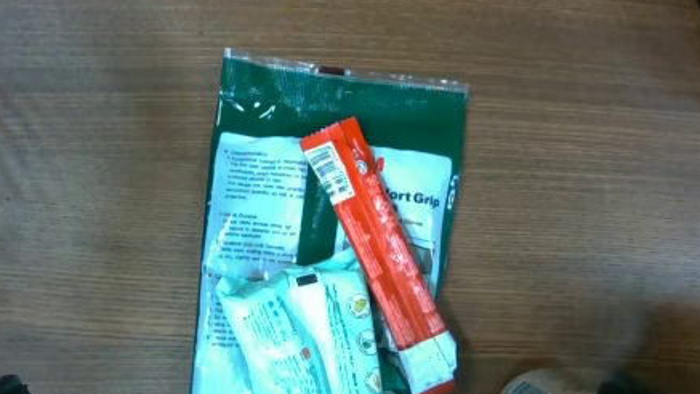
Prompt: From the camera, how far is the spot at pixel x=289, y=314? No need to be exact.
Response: 10 inches

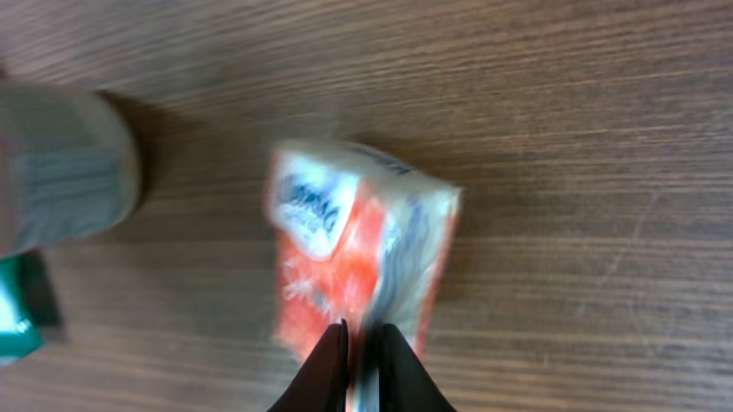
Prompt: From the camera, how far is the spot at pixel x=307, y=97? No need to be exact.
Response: 5 inches

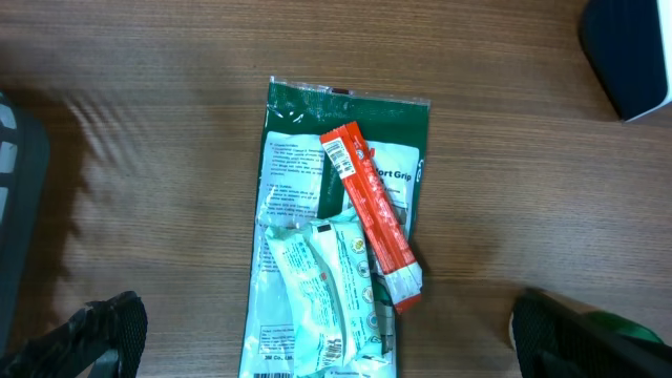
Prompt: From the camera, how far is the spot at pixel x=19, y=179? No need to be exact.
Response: 10 inches

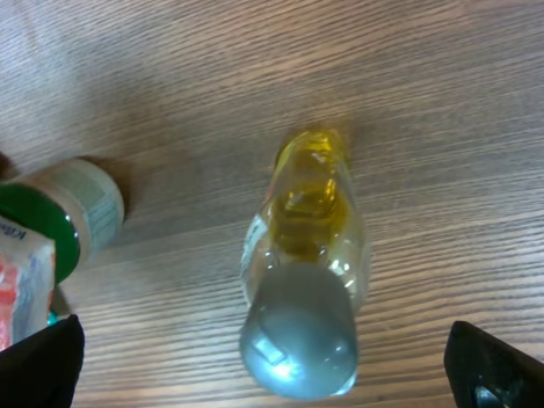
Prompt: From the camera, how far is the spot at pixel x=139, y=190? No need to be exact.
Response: 10 inches

